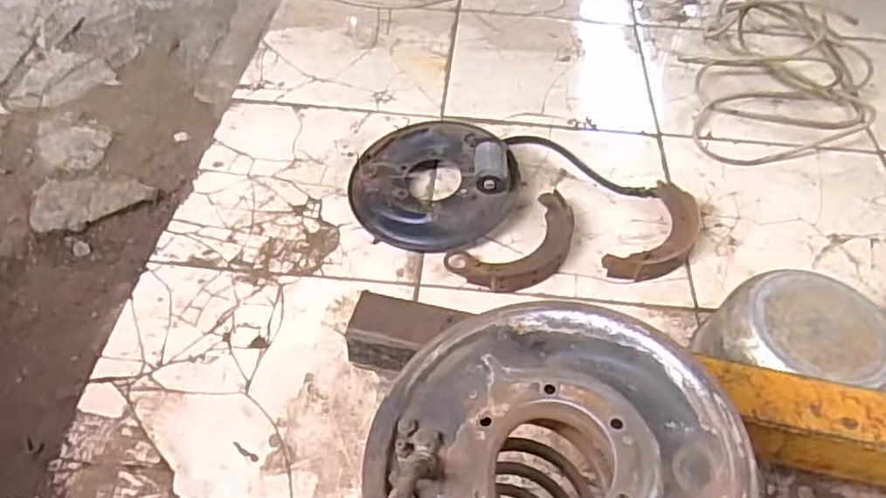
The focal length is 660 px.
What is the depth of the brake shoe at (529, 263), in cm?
100.4
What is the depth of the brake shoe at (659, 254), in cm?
103.2
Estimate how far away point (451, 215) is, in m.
1.02
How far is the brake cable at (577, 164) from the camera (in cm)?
115.4
